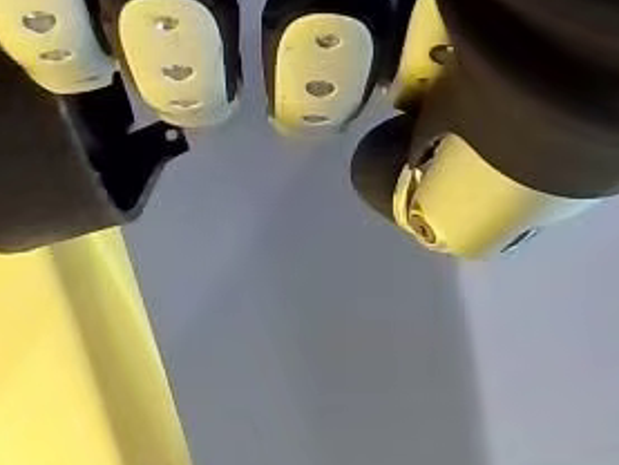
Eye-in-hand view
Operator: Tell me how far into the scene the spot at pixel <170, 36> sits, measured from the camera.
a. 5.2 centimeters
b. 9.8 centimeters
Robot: b
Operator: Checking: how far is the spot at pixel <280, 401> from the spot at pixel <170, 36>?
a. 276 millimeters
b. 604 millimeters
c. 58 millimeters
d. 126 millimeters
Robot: b
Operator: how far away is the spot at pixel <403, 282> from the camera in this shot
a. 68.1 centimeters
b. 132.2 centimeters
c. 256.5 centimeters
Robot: a
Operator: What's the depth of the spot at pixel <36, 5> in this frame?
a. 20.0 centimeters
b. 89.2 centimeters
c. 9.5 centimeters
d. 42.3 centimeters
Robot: c
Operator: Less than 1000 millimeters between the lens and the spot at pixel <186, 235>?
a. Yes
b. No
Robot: a
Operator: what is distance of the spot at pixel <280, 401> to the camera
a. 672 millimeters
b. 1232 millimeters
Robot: a
